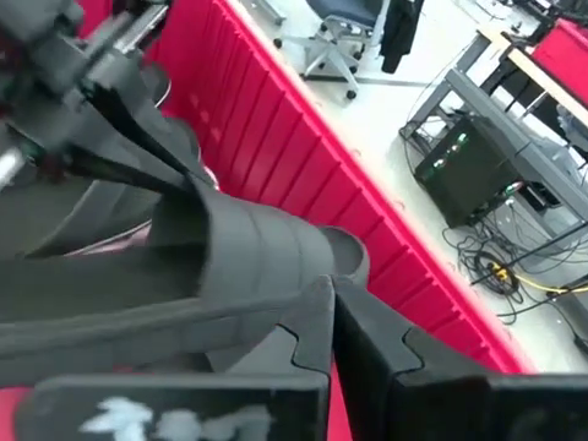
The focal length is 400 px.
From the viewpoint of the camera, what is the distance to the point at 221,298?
6.97 inches

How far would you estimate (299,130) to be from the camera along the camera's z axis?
38.4 centimetres

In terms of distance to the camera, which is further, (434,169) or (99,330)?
(434,169)

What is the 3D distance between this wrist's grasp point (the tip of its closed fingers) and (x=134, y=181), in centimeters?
14.5

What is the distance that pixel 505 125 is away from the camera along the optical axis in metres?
2.31

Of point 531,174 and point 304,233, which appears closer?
point 304,233

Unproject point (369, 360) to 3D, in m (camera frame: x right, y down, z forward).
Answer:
(0.013, 0.024, 0.069)

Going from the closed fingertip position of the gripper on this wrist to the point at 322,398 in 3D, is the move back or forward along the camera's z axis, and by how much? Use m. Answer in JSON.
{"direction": "back", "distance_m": 0.074}

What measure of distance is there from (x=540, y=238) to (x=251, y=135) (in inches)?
103.84

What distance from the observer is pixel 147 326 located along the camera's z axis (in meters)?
0.17

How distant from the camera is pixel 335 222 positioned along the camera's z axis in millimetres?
381

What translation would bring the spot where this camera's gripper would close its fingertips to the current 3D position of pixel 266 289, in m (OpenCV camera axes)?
(-0.023, 0.014, 0.080)

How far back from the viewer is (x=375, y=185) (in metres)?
0.34

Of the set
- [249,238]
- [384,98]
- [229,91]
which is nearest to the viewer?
[249,238]

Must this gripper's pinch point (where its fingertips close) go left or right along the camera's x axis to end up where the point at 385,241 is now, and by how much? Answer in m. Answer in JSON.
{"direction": "right", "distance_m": 0.069}

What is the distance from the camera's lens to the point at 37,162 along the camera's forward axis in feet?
0.60

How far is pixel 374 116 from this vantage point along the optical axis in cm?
287.9

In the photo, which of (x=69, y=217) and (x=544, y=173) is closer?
(x=69, y=217)

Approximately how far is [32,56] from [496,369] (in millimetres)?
344

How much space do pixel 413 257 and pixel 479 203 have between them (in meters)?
2.19

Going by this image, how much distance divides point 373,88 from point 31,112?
10.546ft

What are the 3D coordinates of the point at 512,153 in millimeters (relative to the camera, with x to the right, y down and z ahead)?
(1203, -367, 2173)

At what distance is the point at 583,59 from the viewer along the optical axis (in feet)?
6.47

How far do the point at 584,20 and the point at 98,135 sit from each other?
278.2cm

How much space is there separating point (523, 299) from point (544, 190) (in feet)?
2.13

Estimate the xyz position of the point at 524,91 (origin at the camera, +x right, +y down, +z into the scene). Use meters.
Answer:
(1.525, -0.854, 2.609)

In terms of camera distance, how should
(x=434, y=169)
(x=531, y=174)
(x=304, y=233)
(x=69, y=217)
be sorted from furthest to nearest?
(x=434, y=169) > (x=531, y=174) > (x=69, y=217) > (x=304, y=233)
